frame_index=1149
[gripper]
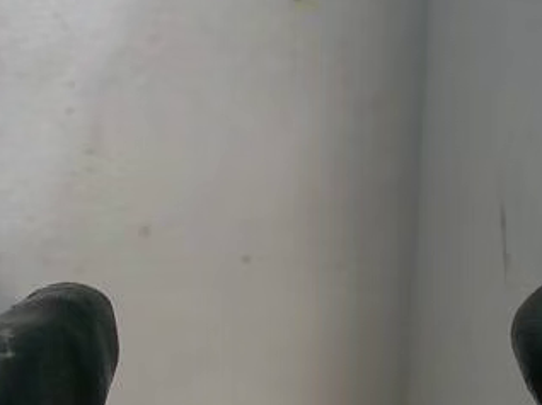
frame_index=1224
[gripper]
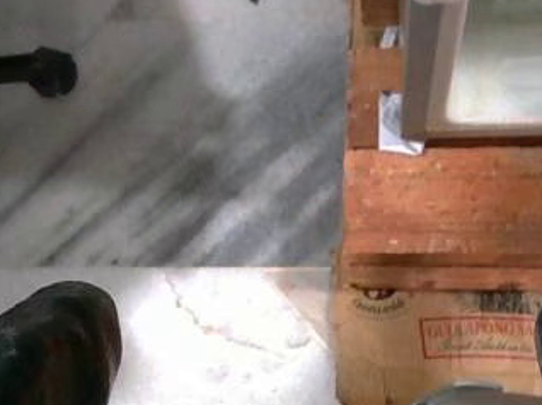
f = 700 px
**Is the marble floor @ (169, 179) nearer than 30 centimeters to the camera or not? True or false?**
false

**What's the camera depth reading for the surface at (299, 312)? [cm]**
75.2 centimeters.

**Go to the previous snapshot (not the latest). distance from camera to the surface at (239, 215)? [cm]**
Roughly 64.9 centimeters from the viewpoint.

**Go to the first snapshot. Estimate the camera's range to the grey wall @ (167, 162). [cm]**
Depth: 63.1 centimeters.

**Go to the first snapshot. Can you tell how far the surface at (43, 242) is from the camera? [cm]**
70.5 centimeters or so.

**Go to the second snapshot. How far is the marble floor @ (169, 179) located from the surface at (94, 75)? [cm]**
It comes to 17.1 centimeters.

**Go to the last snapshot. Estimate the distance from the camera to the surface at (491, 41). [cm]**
Maybe 53.7 centimeters.

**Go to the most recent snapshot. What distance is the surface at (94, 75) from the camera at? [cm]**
Maybe 88.4 centimeters.

